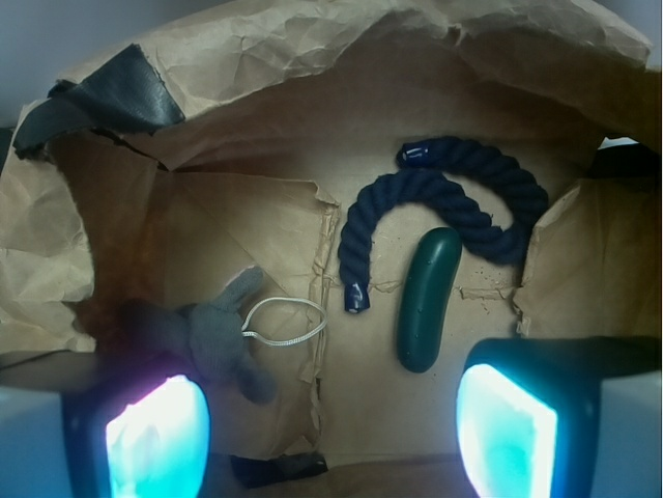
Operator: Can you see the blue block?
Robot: no
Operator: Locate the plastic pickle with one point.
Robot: x=429, y=298
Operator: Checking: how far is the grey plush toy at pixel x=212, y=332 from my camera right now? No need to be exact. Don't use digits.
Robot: fifteen centimetres
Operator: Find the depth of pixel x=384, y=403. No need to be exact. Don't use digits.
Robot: eighteen centimetres
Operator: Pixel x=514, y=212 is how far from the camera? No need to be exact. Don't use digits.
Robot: eighteen centimetres
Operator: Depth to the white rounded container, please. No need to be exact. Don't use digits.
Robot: no white rounded container in view
